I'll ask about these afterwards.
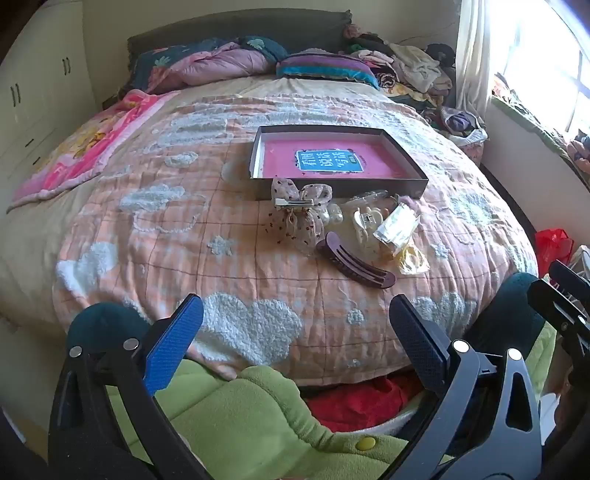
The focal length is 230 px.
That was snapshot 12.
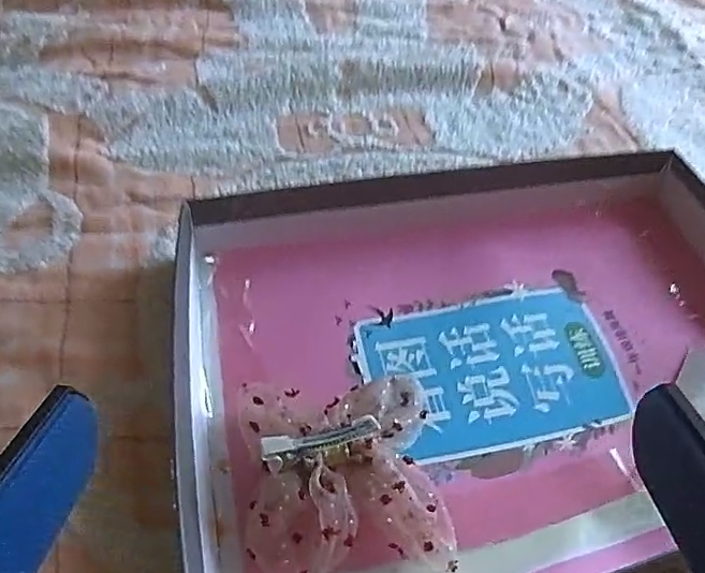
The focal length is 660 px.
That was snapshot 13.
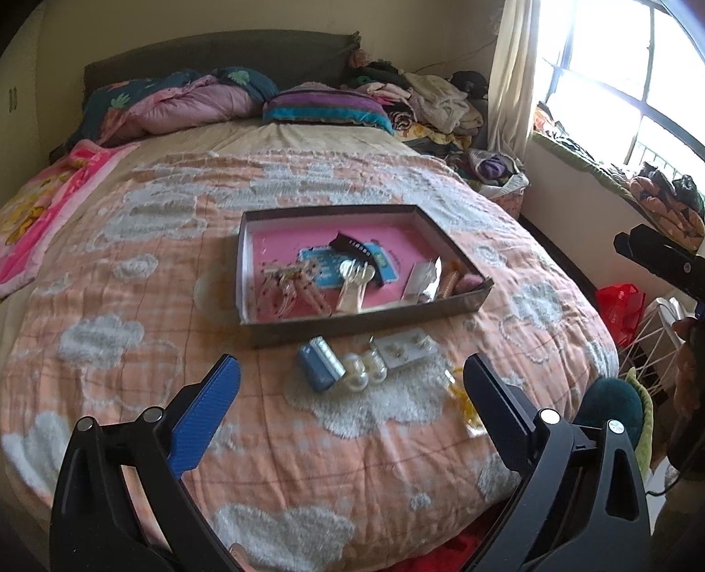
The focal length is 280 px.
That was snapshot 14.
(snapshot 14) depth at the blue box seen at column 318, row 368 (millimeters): 236
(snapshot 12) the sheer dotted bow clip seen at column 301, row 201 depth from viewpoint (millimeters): 278
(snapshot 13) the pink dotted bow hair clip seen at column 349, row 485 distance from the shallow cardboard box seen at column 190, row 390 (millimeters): 82
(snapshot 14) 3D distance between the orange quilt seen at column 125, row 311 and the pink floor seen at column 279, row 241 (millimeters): 245
